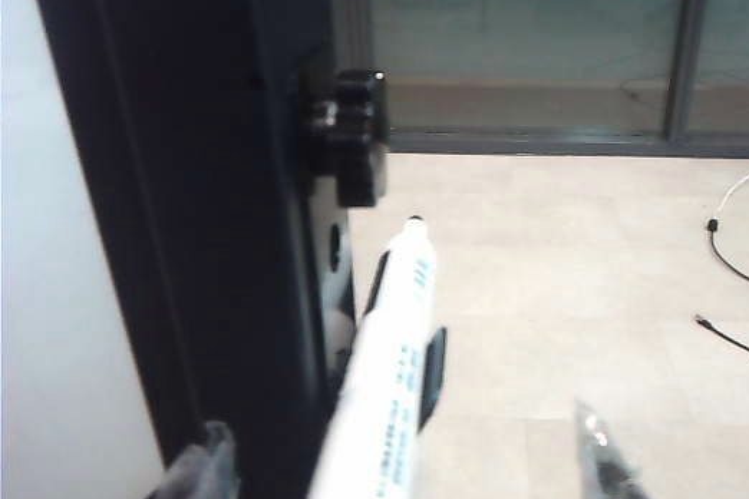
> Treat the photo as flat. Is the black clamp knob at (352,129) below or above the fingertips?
above
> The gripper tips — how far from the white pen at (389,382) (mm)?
19 mm
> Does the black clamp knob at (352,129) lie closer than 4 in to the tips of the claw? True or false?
true
